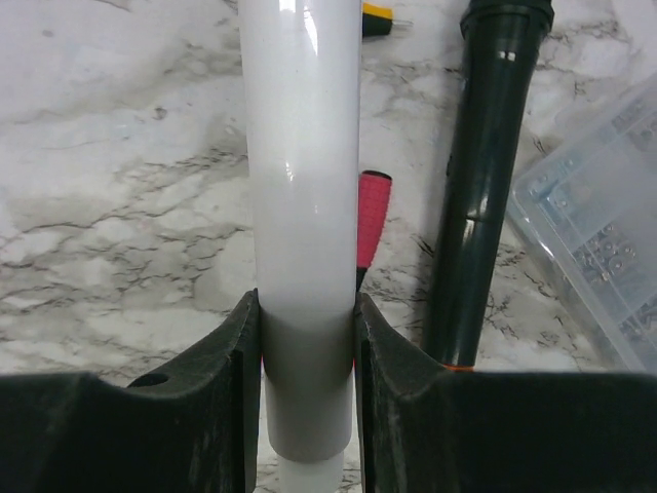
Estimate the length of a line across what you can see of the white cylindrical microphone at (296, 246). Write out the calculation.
Real span: about 3.0 cm
Edge pixels: (256, 246), (355, 246)
Apparent span = 355 - 256 = 99 px
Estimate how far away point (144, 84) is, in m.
0.234
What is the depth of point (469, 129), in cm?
22.5
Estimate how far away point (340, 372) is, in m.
0.131
